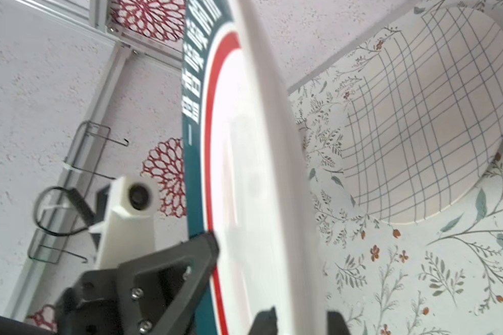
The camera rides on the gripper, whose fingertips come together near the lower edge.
Operator: sideways move needed to align with the cream grid plate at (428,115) (metres)? Format: JSON Use signs: + is right.
Robot: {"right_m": 0.152}
Operator: How far forward, along the gripper's axis, is the cream grid plate from the tips of the jaws (metres)? Format: JSON
Robot: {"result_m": 0.319}
